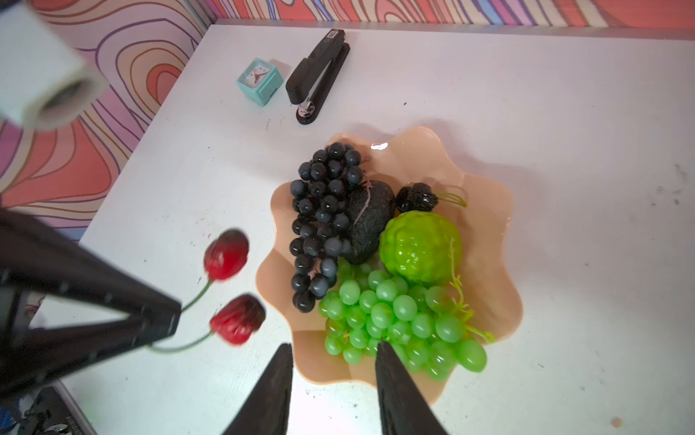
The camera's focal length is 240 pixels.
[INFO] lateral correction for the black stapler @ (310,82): left
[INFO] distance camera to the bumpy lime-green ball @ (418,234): 0.210 metres
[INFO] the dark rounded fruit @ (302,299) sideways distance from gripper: left: 0.028 metres
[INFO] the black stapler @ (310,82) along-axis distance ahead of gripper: 0.344 metres
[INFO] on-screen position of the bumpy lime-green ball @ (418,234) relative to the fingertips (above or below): above
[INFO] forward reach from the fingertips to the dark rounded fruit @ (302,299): 0.114 metres
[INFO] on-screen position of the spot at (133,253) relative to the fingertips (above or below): above
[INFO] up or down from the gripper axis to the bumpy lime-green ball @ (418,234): down
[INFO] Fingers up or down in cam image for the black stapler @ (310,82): up
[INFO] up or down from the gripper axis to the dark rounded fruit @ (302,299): down
